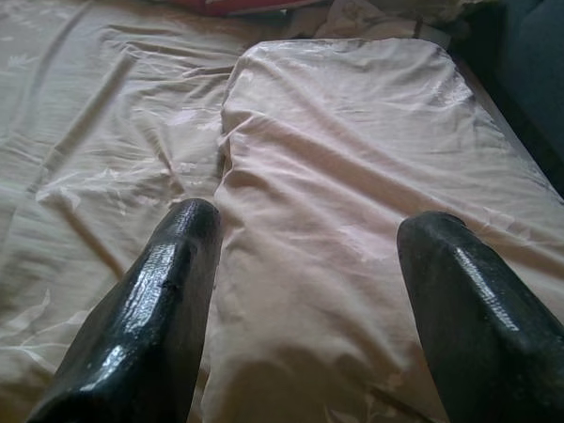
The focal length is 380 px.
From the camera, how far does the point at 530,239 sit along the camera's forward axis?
33.9 cm

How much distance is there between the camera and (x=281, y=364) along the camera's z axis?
11.16 inches

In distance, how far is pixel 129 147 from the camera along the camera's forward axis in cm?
57.4

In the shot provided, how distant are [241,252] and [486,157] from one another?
30.4cm

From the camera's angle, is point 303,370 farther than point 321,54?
No

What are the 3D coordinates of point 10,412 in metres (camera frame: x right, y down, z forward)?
(-0.239, 0.177, 0.334)

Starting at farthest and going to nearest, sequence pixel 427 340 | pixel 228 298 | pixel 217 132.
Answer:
pixel 217 132
pixel 228 298
pixel 427 340

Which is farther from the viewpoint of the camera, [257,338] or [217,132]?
[217,132]

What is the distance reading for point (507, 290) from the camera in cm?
6.6

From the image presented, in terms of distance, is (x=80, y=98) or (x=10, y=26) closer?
(x=80, y=98)

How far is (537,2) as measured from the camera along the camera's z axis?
0.698 metres

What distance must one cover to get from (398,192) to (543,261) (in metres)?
0.137

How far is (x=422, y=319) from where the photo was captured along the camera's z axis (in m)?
0.092

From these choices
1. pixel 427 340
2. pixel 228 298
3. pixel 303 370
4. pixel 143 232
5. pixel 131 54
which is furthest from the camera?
pixel 131 54

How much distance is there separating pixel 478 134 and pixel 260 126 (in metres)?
0.271

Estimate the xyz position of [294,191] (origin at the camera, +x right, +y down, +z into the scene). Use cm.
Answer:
(1.3, -2.1, 38.6)

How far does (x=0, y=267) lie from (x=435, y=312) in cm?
46.8

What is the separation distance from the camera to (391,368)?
28.2 cm

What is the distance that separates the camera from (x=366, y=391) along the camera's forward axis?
28.6 cm

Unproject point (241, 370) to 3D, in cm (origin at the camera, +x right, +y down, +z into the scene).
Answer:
(-3.1, 12.2, 29.0)

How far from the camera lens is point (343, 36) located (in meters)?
0.815

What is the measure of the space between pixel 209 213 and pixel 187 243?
2.0 cm

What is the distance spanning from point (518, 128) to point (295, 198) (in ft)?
1.929
